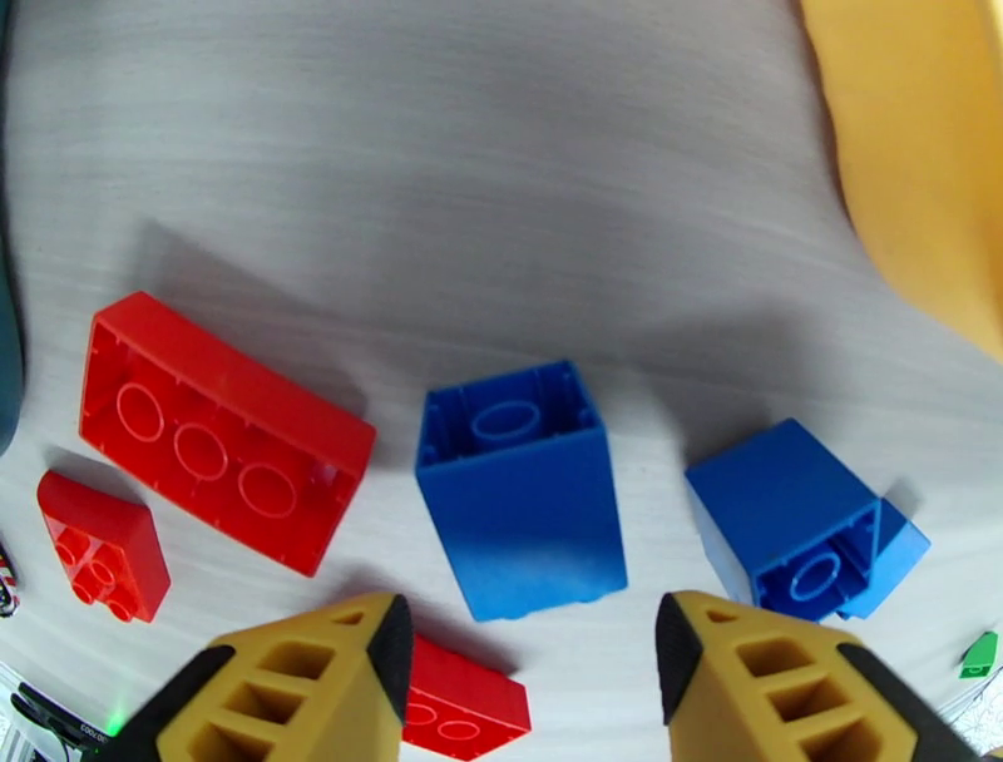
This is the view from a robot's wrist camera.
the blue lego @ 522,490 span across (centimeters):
3
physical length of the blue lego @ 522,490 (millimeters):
46
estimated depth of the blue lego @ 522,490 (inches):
3
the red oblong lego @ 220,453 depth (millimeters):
86
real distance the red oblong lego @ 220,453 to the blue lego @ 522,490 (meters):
0.06
